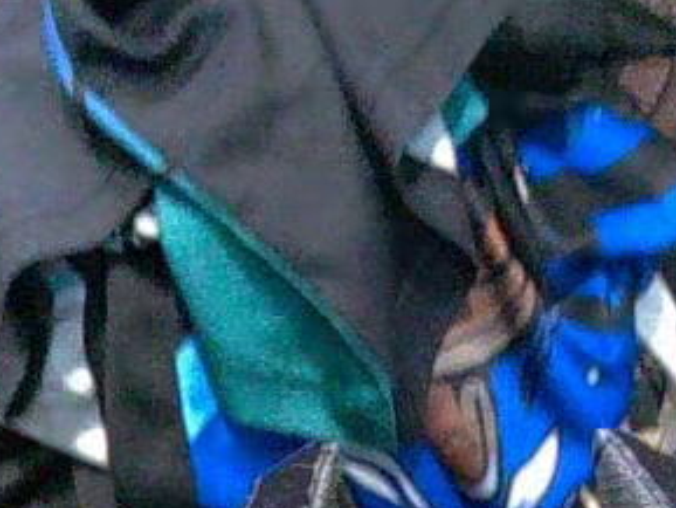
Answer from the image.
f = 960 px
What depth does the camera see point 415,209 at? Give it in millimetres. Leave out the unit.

281

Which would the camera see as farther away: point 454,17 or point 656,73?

point 656,73

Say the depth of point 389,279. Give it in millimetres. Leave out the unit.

278

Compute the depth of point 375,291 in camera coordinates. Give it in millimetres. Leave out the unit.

270

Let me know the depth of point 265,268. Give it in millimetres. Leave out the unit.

273

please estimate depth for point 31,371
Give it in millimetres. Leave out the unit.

309

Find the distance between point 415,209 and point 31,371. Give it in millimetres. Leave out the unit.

135

